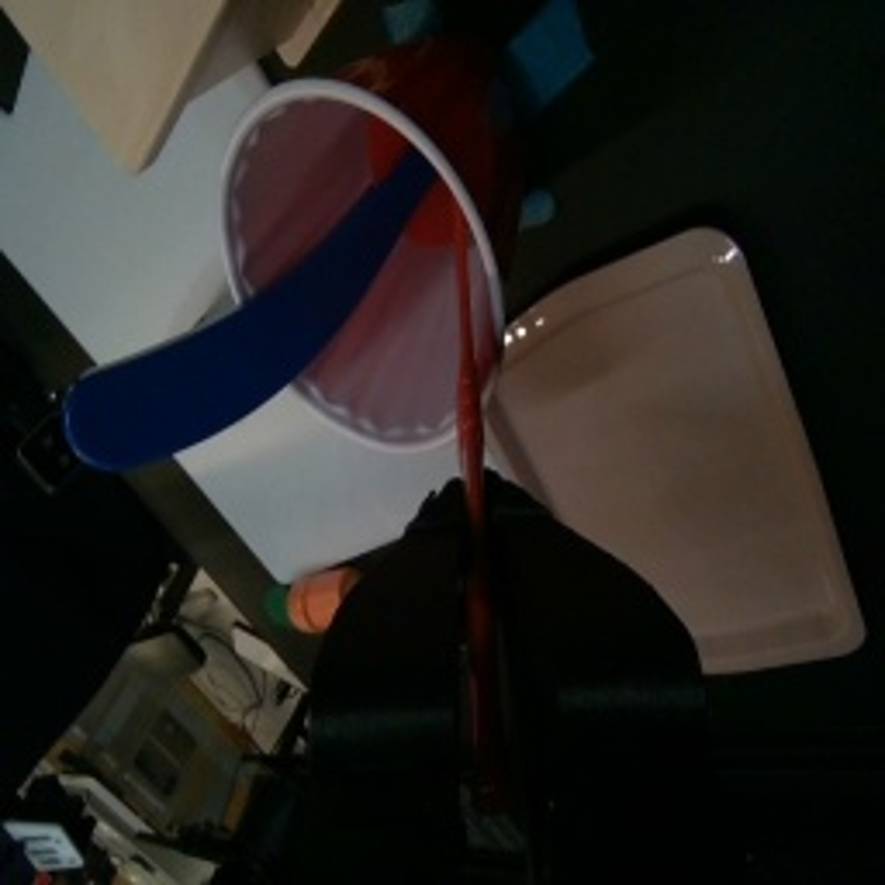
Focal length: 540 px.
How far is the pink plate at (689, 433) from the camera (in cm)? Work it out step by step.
Physical span ≈ 22.6 cm
Edge pixels: (594, 275), (734, 673)
Apparent span = √((734 - 594)² + (673 - 275)²) = 422 px
Distance = focal length · physical span / apparent span = 540 · 22.6 / 422 = 28.9 cm
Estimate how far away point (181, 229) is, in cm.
33.9
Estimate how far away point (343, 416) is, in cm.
21.3
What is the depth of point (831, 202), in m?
0.210
